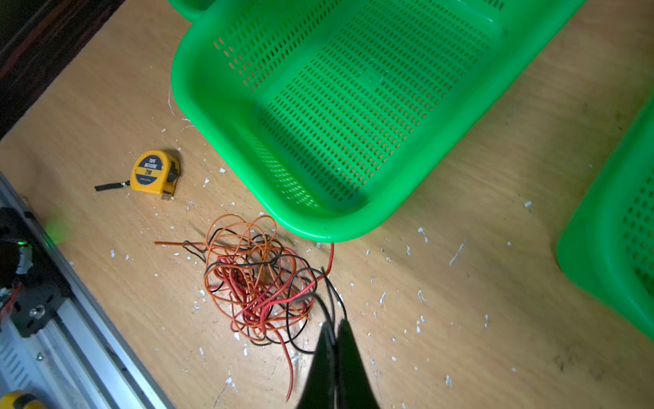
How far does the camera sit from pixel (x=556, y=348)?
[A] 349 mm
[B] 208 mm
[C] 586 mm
[B] 208 mm
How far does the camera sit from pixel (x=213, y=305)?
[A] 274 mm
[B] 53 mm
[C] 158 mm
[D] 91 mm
[A] 274 mm
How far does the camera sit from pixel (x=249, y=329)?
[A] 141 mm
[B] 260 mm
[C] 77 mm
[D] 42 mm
[B] 260 mm
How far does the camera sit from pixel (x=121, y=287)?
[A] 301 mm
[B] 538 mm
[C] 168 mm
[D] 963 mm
[A] 301 mm
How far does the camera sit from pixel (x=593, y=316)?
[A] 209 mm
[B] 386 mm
[A] 209 mm
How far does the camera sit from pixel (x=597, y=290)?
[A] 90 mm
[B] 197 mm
[B] 197 mm
